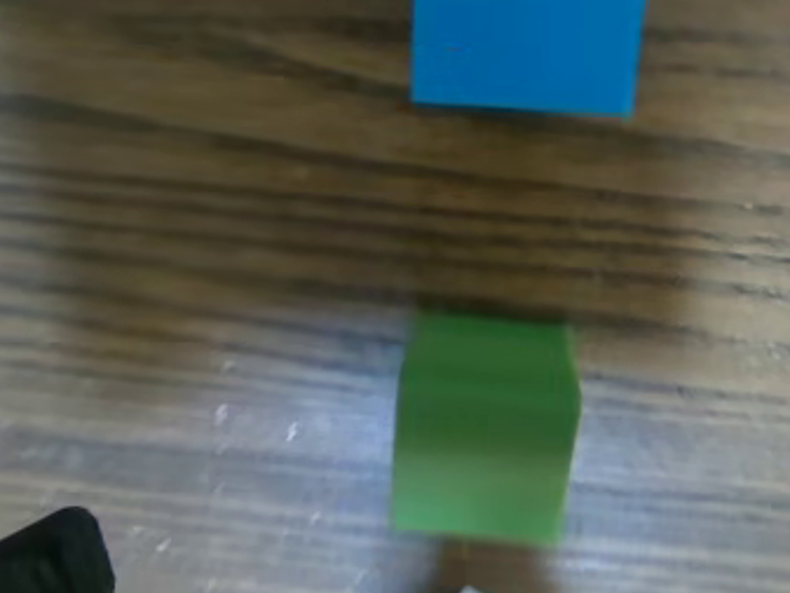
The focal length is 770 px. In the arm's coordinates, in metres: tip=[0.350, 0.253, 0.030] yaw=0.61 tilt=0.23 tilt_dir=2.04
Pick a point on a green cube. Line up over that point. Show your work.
Green cube: at (484, 425)
Where the gripper would land: (479, 482)
Offset right in the image ~ 0.000 m
Offset up in the image ~ 0.009 m
Image right, in the arm's axes = (cos(yaw), sin(yaw)) = (cos(0.61), sin(0.61)) = (0.820, 0.573)
Image up, in the arm's axes = (-sin(yaw), cos(yaw)) = (-0.573, 0.820)
Move = offset right * image right + offset up * image up = 0.000 * (0.820, 0.573) + 0.009 * (-0.573, 0.820) = (-0.005, 0.007) m
Goal = tip + move = (0.350, 0.253) + (-0.005, 0.007) = (0.345, 0.260) m
Distance to move = sqrt((-0.005)**2 + 0.007**2) = 0.009 m
Lined up already (within 0.02 m)? 0.009 < 0.02, so yes
